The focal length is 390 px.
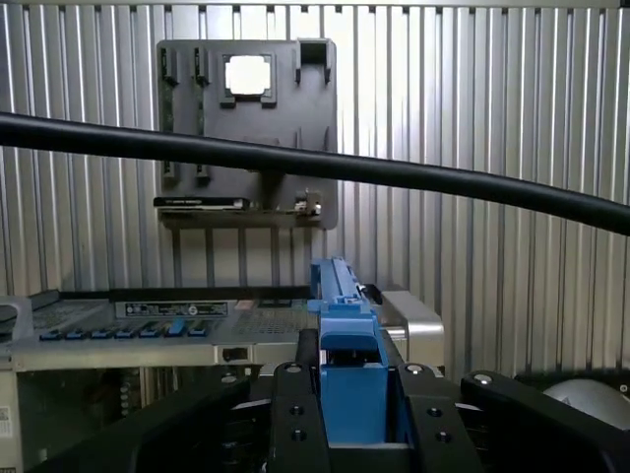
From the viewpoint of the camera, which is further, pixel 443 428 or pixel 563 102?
pixel 563 102

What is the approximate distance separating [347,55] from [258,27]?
109mm

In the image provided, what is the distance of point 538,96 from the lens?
1.535 feet

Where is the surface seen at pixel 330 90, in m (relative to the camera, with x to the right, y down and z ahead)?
(0.018, -0.176, 0.452)

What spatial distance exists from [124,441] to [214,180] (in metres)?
0.39

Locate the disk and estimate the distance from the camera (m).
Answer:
(347, 336), 0.118 m

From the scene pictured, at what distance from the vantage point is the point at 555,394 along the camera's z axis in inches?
18.84

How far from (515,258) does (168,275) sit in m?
0.43

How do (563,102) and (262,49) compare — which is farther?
(563,102)

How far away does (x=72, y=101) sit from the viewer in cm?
44.6

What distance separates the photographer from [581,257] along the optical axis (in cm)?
48.3

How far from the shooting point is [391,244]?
0.47 metres

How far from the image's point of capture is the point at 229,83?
1.416 ft

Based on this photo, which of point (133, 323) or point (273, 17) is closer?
point (133, 323)

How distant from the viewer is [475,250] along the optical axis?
47.7 cm

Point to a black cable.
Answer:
[316,168]

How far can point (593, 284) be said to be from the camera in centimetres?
48.6

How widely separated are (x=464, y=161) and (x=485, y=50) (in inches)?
5.28

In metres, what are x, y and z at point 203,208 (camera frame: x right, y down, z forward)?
(-0.109, -0.032, 0.379)
